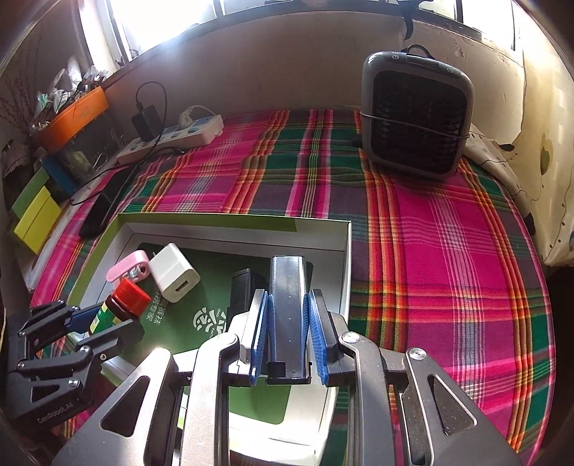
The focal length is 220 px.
Along the camera's viewing axis, point <424, 205> is 18.4 cm out.
The distance from the camera to the box at pixel <215, 218> is 16.4 cm.
In the comparison between the bottle at pixel <123, 299> and point <449, 246>, the closer to the camera is the bottle at pixel <123, 299>.
The plaid cloth at pixel <448, 251> is at a depth of 15.1 cm.
Comparing point <283, 343> and point <155, 215>, the smaller distance from the camera belongs to point <283, 343>.
In this image, the depth of point <322, 398> is roughly 10.6 cm.
Looking at point <439, 156> and point <186, 140>, the camera sits closer to point <439, 156>.
